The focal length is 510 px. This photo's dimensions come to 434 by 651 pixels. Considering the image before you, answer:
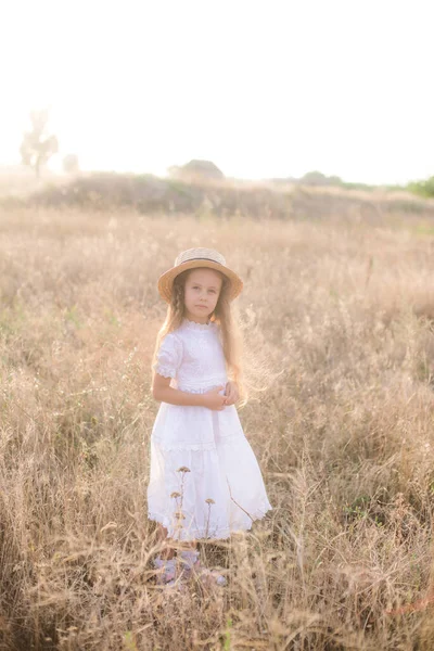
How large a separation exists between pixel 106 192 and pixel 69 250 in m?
11.5

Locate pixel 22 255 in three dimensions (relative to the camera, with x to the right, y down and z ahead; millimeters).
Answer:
(-2436, -875, 6359)

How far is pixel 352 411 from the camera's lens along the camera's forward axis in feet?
10.3

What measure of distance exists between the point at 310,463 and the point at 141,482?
88cm

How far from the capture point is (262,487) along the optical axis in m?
2.34

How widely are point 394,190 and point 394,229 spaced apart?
19.0 meters

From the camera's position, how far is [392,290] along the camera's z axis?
5.64 meters

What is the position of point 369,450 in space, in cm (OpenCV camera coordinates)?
(91, 75, 303)

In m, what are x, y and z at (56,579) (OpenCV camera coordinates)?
(-0.56, 0.88, 1.77)

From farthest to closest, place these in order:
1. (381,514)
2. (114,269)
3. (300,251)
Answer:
1. (300,251)
2. (114,269)
3. (381,514)

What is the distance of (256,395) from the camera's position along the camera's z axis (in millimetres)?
3303

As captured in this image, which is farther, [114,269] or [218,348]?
[114,269]

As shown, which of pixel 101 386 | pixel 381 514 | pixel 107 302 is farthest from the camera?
pixel 107 302

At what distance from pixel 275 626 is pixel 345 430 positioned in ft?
6.50

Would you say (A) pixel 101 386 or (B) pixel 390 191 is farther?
(B) pixel 390 191

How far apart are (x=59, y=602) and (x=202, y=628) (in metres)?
0.52

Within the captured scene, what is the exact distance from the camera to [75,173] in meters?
21.8

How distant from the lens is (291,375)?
12.3 feet

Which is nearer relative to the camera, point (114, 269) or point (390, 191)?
point (114, 269)

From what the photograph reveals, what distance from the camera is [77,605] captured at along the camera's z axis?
6.09 feet

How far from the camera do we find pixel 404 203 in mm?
23328

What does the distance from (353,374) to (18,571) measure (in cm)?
267

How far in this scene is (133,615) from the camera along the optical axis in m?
1.60
